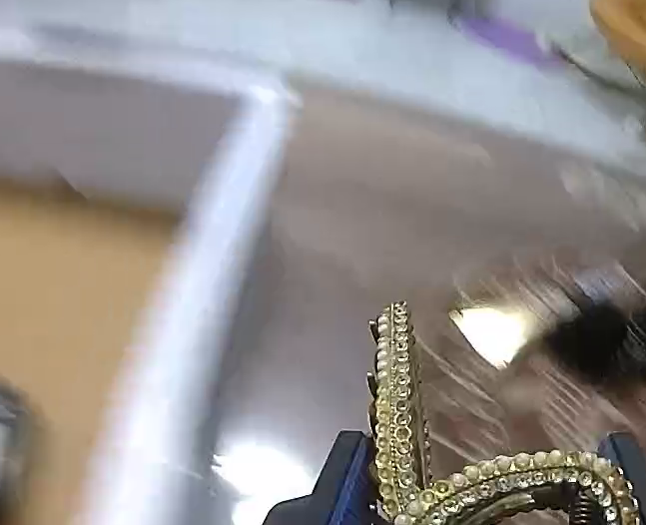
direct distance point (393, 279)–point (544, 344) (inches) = 4
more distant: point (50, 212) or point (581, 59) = point (581, 59)
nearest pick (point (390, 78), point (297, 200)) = point (297, 200)
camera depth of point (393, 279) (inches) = 16
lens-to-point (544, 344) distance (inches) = 15
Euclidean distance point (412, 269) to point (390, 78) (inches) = 65
